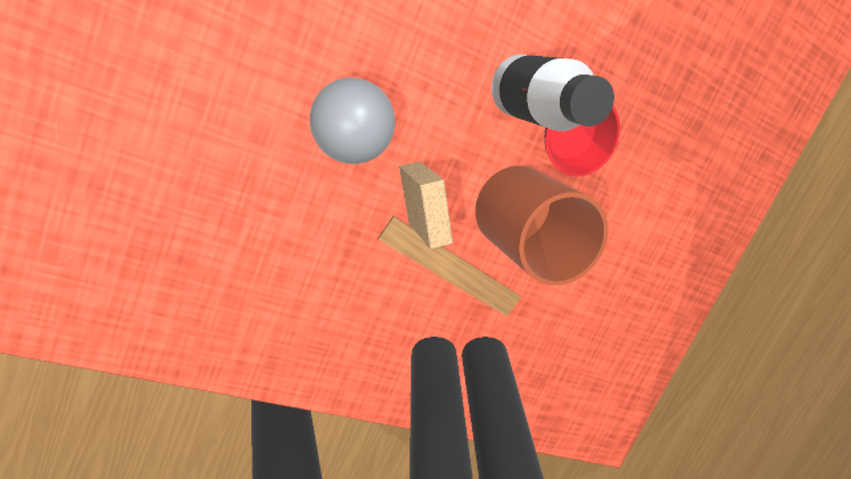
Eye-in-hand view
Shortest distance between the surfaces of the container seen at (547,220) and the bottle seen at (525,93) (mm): 39 millimeters
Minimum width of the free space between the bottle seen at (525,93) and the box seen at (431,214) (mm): 73 millimeters
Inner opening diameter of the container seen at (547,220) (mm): 62 millimeters
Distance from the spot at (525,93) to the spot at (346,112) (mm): 120 millimeters
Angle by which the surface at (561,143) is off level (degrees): 0°
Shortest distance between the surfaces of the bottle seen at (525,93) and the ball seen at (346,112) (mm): 84 millimeters
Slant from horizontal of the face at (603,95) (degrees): 0°
